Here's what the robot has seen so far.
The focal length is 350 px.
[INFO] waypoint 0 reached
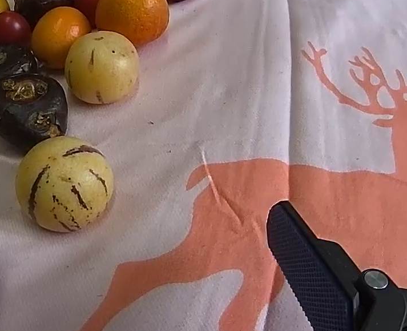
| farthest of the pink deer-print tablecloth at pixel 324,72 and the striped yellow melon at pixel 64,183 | the pink deer-print tablecloth |
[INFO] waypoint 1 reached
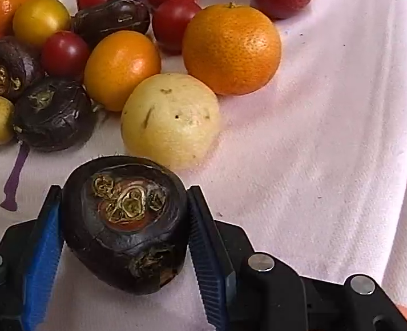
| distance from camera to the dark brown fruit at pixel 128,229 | 4 inches |
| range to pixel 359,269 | 5 inches |
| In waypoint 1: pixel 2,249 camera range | 3 inches |
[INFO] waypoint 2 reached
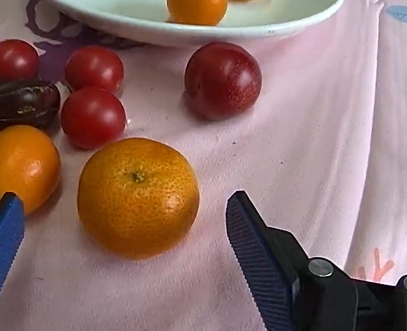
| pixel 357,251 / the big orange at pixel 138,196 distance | 4 inches |
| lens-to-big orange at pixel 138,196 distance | 5 inches |
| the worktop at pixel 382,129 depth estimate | 7 inches |
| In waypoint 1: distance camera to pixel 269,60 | 6 inches |
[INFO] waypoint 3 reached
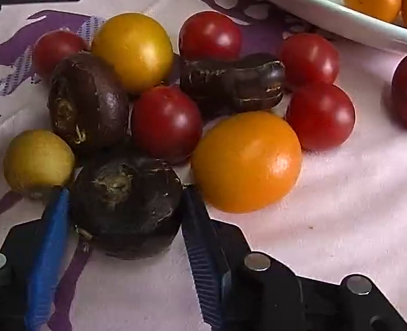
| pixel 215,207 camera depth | 5 inches |
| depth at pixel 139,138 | 5 inches |
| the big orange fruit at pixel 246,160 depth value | 5 inches |
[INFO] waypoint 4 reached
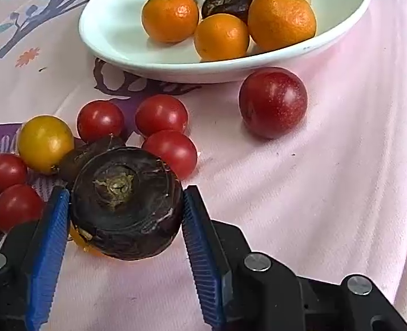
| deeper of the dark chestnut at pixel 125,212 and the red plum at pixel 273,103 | the red plum |
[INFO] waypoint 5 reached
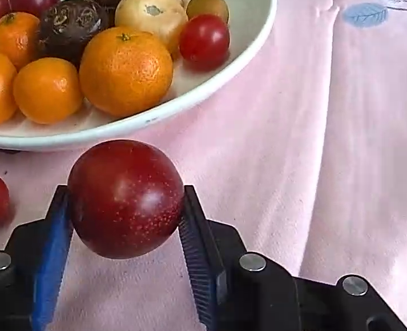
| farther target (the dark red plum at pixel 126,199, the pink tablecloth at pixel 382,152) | the pink tablecloth |
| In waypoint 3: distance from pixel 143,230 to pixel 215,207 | 1 inch |
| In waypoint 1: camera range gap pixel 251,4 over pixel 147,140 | 3 inches |
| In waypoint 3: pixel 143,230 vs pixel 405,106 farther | pixel 405,106 |
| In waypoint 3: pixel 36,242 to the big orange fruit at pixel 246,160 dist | 3 inches |
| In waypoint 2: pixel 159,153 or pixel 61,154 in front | pixel 159,153 |
